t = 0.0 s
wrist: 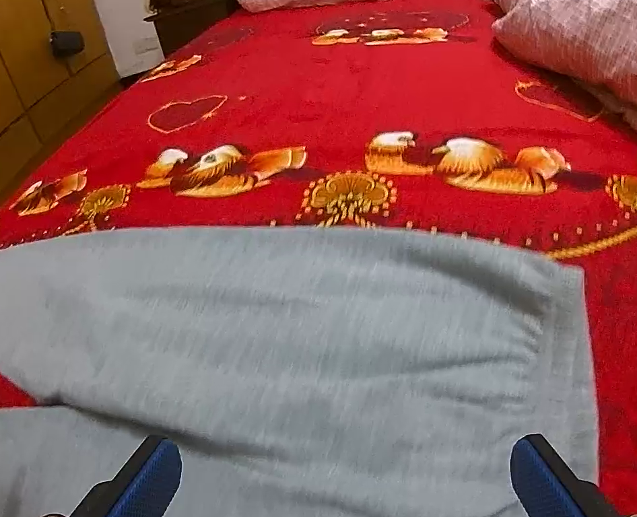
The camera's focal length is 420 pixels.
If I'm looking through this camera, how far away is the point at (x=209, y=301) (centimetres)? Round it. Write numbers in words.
Twenty-nine centimetres
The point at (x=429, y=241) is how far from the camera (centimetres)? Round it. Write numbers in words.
Twenty-eight centimetres
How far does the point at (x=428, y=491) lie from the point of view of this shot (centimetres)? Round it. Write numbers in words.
Eighteen centimetres
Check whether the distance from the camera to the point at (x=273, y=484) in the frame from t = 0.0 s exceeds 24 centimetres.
No
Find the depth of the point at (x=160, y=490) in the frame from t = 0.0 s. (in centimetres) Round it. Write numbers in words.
Nine centimetres
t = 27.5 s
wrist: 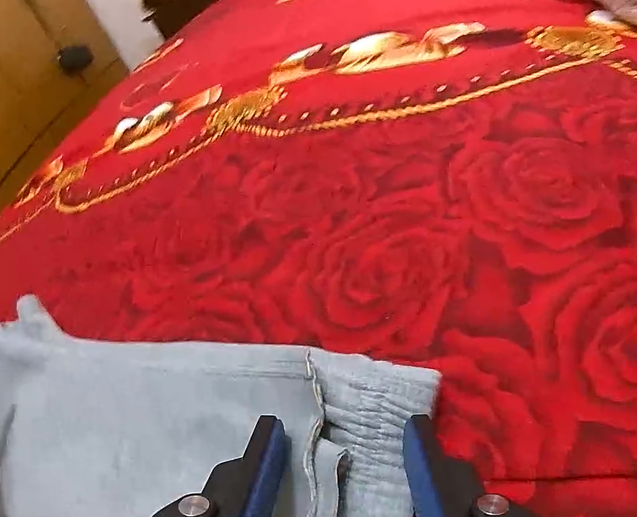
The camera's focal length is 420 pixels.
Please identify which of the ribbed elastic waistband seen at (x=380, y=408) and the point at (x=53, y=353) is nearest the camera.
The ribbed elastic waistband seen at (x=380, y=408)
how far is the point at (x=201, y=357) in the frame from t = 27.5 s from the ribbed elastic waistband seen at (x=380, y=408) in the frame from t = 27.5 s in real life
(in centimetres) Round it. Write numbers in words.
Seven centimetres
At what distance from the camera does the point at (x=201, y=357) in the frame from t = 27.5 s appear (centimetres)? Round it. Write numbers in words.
Fifteen centimetres
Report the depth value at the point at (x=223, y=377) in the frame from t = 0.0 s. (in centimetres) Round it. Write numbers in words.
Twenty-four centimetres
